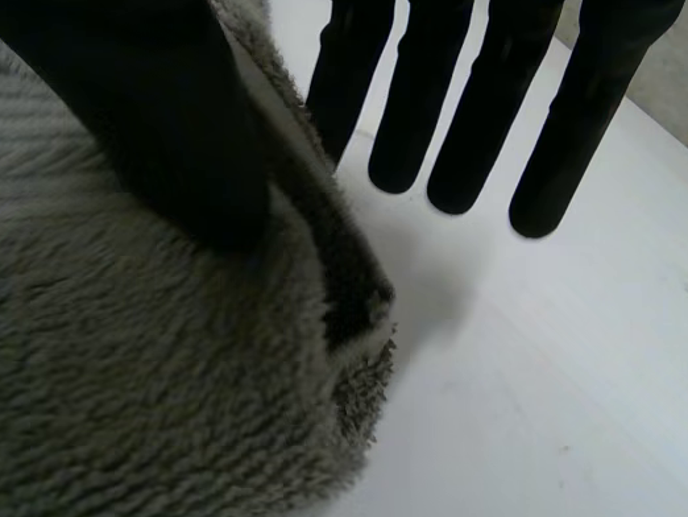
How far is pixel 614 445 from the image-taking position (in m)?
0.180

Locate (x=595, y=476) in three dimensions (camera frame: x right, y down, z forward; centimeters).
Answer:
(8.2, 7.1, 16.6)

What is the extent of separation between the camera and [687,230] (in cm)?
37.4

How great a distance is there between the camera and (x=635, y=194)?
36.8 cm

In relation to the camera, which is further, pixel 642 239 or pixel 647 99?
pixel 647 99

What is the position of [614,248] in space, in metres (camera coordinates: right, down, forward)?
(0.153, -0.006, 0.287)

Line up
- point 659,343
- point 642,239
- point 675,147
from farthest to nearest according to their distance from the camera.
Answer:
point 675,147
point 642,239
point 659,343

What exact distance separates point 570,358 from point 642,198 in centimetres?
22.7

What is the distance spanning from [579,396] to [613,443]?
1.9 centimetres

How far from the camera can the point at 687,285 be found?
30.2cm

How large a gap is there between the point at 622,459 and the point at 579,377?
0.102 feet

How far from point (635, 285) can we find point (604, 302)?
0.139ft

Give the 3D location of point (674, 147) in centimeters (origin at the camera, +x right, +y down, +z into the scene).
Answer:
(36.7, -12.4, 55.7)

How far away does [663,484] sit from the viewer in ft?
0.582

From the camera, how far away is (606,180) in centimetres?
35.7

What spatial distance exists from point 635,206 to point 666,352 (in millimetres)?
147

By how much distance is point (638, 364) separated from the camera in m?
0.220

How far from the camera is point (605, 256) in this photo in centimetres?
27.3

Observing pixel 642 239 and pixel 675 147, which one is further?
pixel 675 147

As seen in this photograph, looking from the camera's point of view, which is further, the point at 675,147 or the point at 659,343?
the point at 675,147

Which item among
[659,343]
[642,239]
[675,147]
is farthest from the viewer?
[675,147]

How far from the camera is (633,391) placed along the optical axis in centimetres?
20.6

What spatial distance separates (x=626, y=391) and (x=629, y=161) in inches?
11.07
